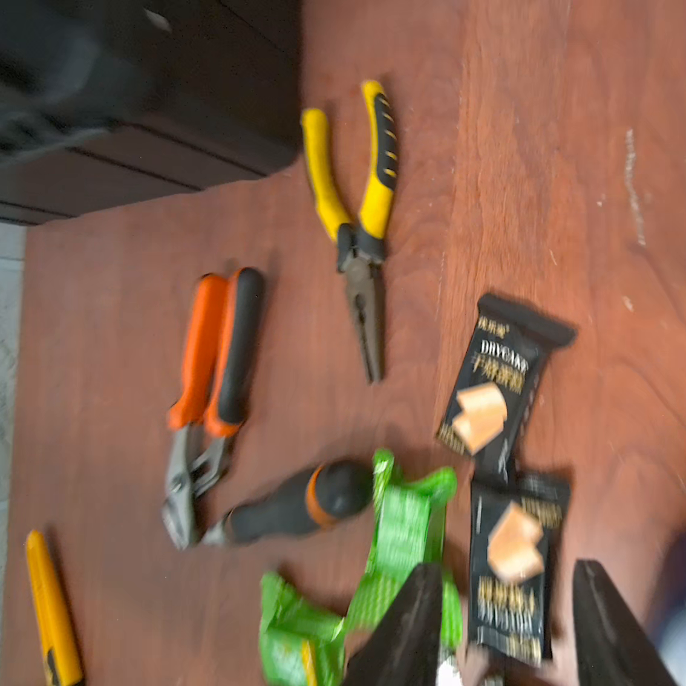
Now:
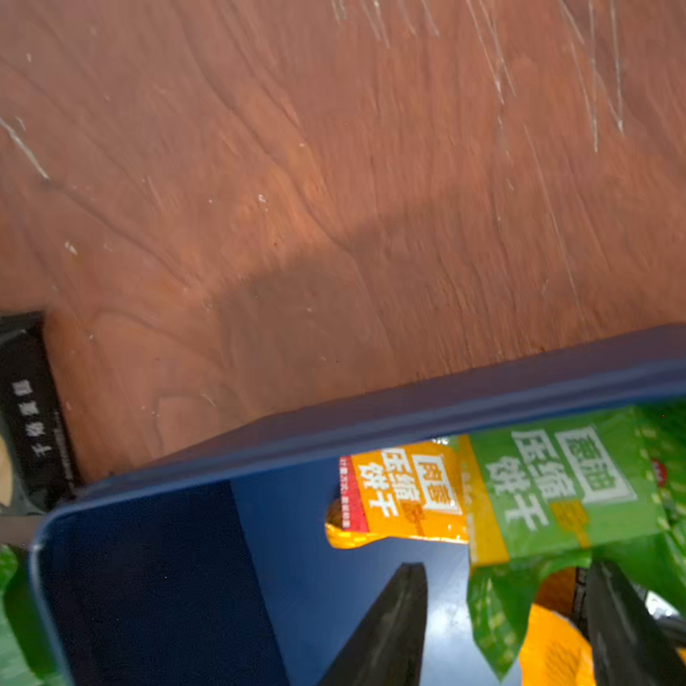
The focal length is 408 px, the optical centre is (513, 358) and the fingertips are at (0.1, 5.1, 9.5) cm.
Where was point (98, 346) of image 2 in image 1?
[600, 381]
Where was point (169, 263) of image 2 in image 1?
out of view
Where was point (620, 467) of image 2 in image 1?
out of view
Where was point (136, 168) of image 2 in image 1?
out of view
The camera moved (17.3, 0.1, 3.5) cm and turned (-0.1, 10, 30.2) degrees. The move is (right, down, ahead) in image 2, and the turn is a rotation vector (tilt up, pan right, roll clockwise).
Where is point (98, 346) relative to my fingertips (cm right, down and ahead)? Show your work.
Match in image 1: (600, 381)
Lens distortion: small
With the camera's turn undone = (600, 381) rotated by (0.1, -10, -30.2) degrees = (530, 352)
Disparity in x = 530 - 98 = 432 px
Pixels from centre = 530 - 513 = 17 px
Depth = (focal length * move right - pixels from centre * move ahead) / disparity = (408 * 17.3 - 17 * 3.5) / 432 = (7058.4 - 59.5) / 432 = 6998.9 / 432 = 16.2 cm
Right of the camera = (x - centre x) * depth / focal length = (98 - 513) * 16.2 / 408 = -16.5 cm
Down from the camera = (y - centre y) * depth / focal length = (346 - 358) * 16.2 / 408 = -0.5 cm
Offset = (right, down, depth) - fingertips = (-16.5, -0.5, 16.2) - (0.1, 5.1, 9.5) = (-16.6, -5.6, 6.7) cm
Between the fingers? no
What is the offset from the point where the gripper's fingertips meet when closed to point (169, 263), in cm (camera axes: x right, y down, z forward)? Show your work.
Match in image 1: out of view, so can't triangulate
Estimated depth ≈ 14.9 cm
Right of the camera ≈ -12.6 cm
Down from the camera ≈ -3.2 cm
Offset = (right, down, depth) - fingertips = (-12.6, -3.2, 14.9) - (0.1, 5.1, 9.5) = (-12.7, -8.3, 5.4) cm
Between the fingers? no
